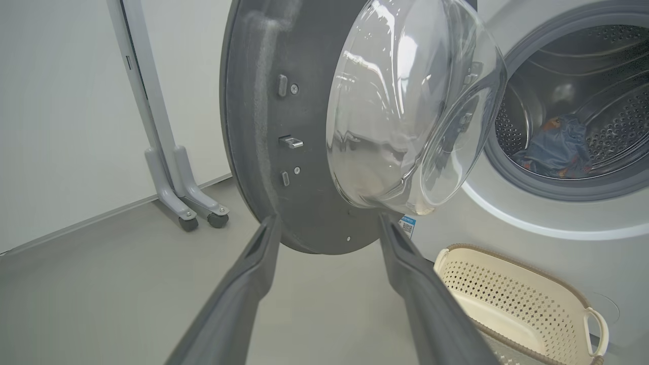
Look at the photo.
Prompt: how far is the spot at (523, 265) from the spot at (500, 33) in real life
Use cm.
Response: 46.6 cm

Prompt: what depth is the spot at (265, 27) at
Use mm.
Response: 186 mm

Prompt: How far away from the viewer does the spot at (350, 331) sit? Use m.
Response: 0.484 m

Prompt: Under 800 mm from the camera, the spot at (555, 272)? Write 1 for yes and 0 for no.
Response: 1

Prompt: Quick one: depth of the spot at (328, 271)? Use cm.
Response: 57.7 cm

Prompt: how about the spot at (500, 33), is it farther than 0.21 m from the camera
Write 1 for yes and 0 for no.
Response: 1

